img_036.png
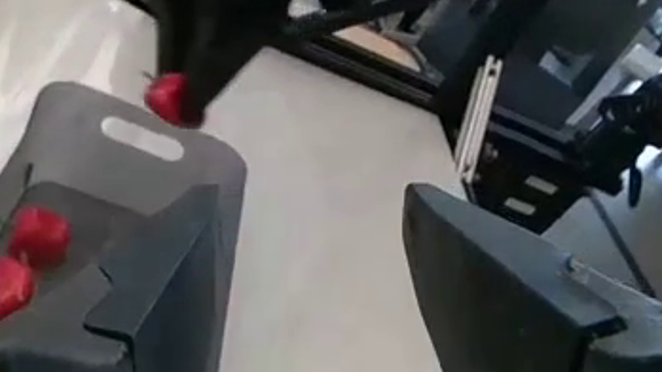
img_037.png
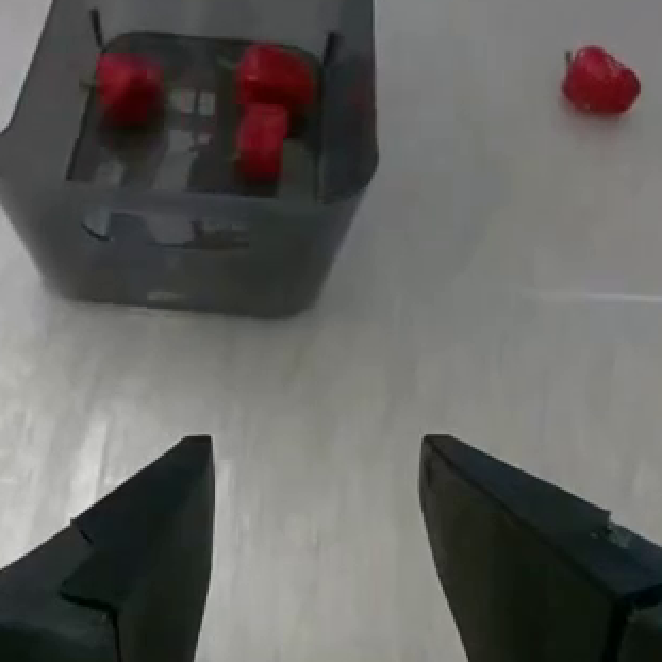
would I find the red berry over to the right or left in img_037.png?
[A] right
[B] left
A
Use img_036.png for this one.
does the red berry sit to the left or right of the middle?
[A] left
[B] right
A
